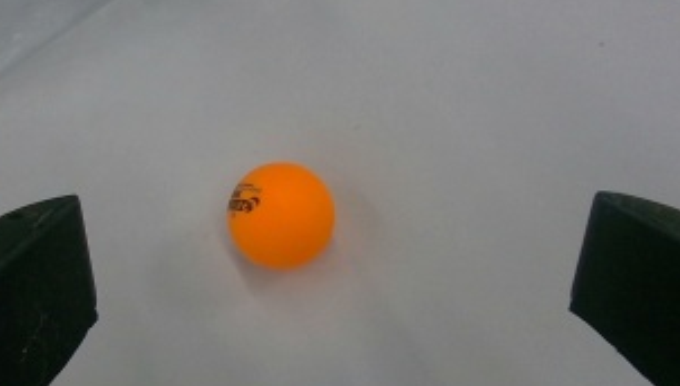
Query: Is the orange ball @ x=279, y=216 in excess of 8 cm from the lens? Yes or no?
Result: yes
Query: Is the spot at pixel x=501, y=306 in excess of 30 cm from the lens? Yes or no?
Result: no
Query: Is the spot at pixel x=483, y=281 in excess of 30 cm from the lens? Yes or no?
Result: no
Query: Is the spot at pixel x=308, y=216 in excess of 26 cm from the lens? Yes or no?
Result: no
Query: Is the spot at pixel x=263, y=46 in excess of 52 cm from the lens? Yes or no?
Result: no
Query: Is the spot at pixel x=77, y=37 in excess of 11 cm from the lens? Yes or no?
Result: yes
